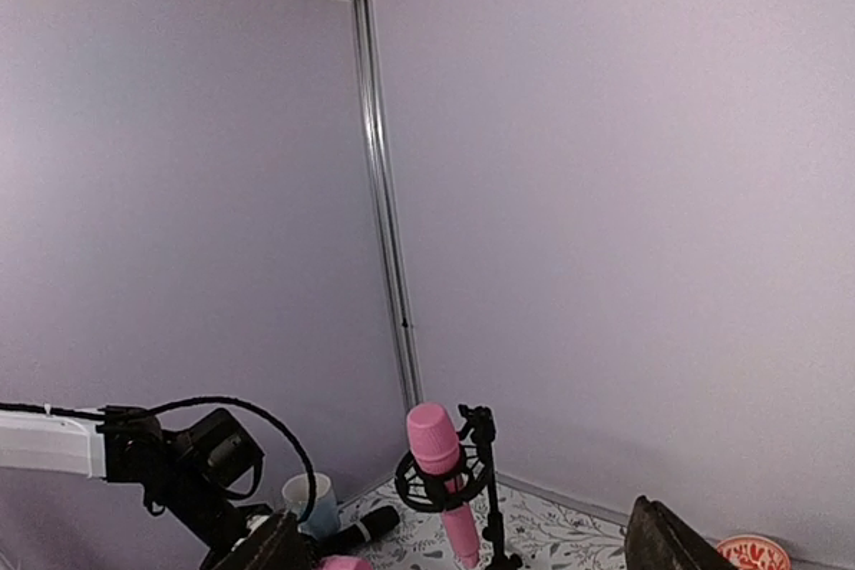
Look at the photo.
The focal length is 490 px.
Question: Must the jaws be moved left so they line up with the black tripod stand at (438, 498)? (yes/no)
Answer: yes

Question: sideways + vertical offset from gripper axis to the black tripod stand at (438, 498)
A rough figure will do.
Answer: 0.02 m to the left / 0.28 m down

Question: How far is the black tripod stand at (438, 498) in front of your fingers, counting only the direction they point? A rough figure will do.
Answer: 0.24 m

